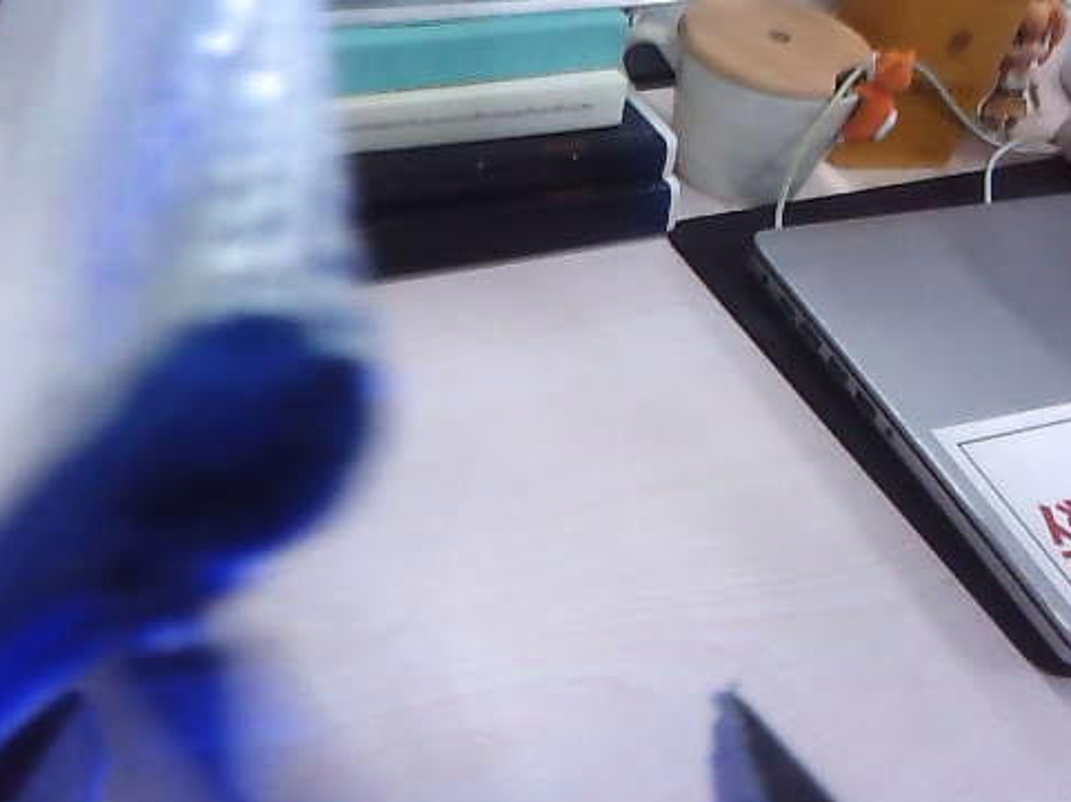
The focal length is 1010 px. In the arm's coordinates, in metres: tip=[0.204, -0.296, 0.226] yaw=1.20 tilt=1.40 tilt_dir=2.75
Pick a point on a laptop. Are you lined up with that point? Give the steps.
Laptop: at (987, 365)
Where the gripper would land if it went straight down: below the image
Error right in the image ≈ 0.242 m
Error up in the image ≈ 0.285 m
Image right, in the arm's axes = (cos(yaw), sin(yaw)) = (cos(1.20), sin(1.20)) = (0.362, 0.932)
Image up, in the arm's axes = (-sin(yaw), cos(yaw)) = (-0.932, 0.362)
Move = error right × image right + error up × image up = 0.242 × (0.362, 0.932) + 0.285 × (-0.932, 0.362) = (-0.178, 0.329) m
Goal = tip + move = (0.204, -0.296) + (-0.178, 0.329) = (0.026, 0.033) m
Distance to move = √((-0.178)² + 0.329²) = 0.374 m
Lined up (within 0.02 m)? 0.374 ≥ 0.02, so no
